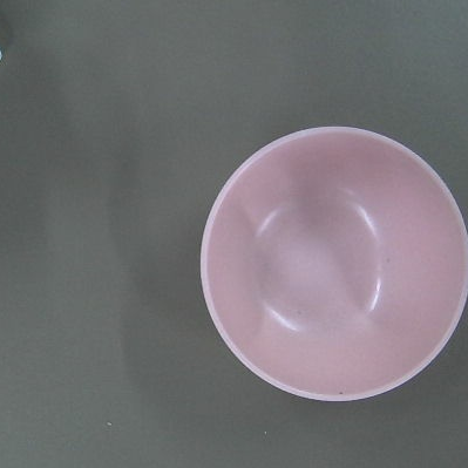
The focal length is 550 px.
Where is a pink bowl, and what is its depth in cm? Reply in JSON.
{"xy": [334, 248], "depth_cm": 32.1}
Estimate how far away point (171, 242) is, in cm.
32.0
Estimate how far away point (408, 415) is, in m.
0.326
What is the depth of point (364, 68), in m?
0.328
